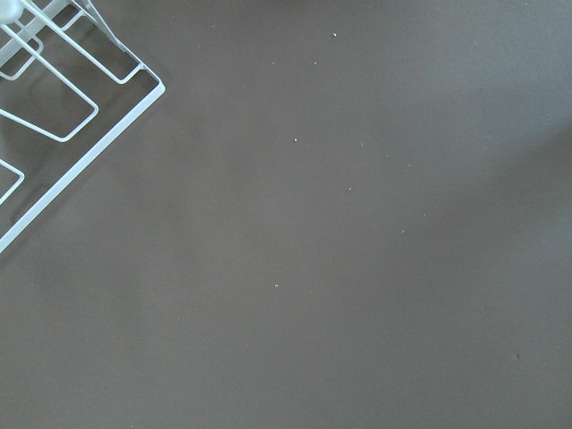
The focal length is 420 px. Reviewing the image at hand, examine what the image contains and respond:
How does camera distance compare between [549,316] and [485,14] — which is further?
[485,14]

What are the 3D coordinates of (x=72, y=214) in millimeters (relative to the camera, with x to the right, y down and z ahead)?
(-187, -2, 365)

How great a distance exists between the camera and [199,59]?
386mm

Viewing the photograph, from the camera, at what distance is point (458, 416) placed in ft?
1.144

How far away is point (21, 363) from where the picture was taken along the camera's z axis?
0.347 m

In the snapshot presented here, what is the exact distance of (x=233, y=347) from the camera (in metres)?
0.353

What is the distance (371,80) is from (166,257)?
0.246 meters

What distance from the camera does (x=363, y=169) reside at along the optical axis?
376 millimetres

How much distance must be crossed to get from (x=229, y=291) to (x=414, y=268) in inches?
6.40

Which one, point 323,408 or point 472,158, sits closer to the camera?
point 323,408

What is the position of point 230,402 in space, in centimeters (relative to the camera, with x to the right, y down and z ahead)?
(-4.7, 15.5, 34.7)

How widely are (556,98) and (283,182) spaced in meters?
0.269

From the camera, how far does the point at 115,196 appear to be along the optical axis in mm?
368

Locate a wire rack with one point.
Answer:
[54,115]

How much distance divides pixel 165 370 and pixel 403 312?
208mm

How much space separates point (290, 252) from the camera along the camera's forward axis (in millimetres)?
364

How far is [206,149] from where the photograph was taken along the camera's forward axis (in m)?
0.375

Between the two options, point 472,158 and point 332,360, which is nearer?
point 332,360
